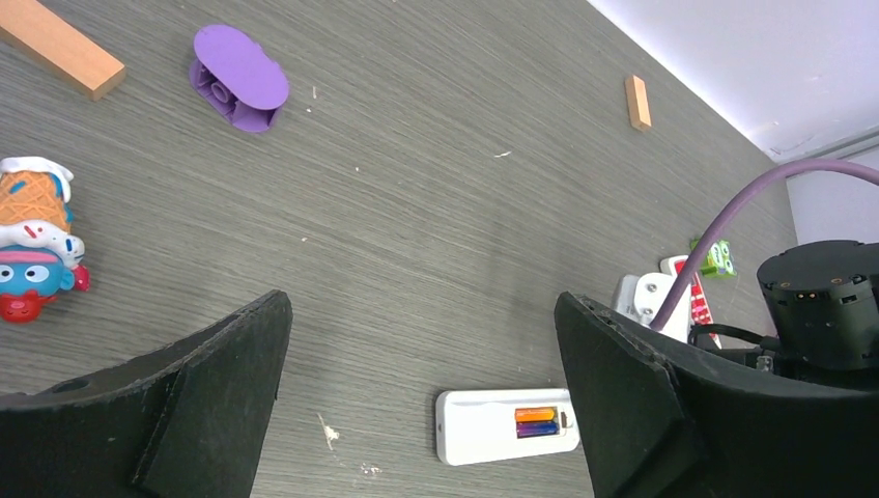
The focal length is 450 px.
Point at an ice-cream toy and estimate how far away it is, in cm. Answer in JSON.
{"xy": [36, 239], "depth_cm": 20.0}
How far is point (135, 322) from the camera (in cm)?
24.1
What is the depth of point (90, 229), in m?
0.24
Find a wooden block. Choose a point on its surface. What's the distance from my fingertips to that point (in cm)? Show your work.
Where the fingertips would meet: at (430, 305), depth ~ 14.9 cm
Wooden block: at (60, 53), depth ~ 24.7 cm
Ahead = object depth - fingertip depth = 24.7 - 14.9 = 9.8 cm
Right of the fingertips ~ -20.8 cm
Down from the fingertips ~ -12.8 cm
Total distance = sqrt(ahead**2 + right**2 + down**2) = sqrt(9.8**2 + (-20.8)**2 + (-12.8)**2) = 26.3 cm
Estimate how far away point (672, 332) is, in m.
0.28
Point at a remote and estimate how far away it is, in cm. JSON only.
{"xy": [487, 427], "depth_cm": 31.9}
